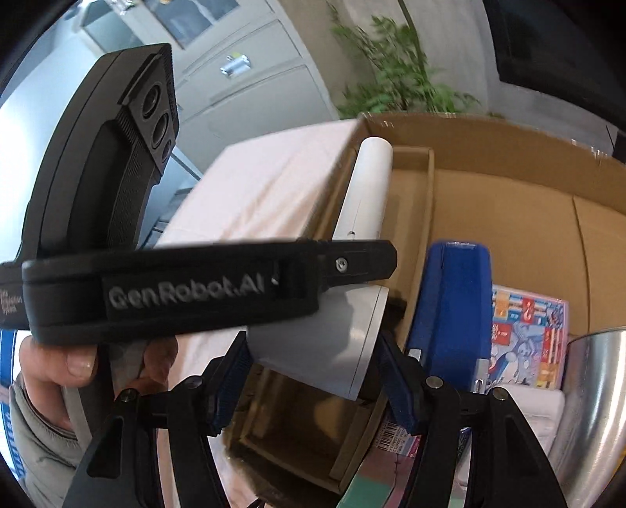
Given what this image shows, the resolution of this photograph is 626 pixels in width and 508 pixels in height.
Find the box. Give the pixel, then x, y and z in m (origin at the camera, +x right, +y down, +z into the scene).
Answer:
(509, 219), at (0.208, -0.054, 0.188)

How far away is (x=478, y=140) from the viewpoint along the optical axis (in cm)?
18.9

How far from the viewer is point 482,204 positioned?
20.9 centimetres

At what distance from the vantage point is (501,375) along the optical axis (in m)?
0.12

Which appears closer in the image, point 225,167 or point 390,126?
point 390,126

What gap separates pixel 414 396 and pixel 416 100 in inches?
29.52

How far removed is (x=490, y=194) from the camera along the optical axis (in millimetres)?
209

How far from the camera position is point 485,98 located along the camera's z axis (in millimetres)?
511

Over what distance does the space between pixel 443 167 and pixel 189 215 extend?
0.46 m

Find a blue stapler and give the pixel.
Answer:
[454, 305]

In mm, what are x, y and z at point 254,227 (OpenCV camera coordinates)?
(-84, -63, 341)

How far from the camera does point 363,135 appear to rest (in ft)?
0.78

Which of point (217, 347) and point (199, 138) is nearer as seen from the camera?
point (217, 347)

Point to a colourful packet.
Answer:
(528,336)

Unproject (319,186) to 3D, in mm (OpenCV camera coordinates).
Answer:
(10, -118, 328)

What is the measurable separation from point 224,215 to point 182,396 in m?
0.37

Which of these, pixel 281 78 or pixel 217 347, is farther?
pixel 281 78

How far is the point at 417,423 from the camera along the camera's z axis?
0.06 m

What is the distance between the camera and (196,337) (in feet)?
0.93

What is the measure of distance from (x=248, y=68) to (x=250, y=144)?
0.828 ft
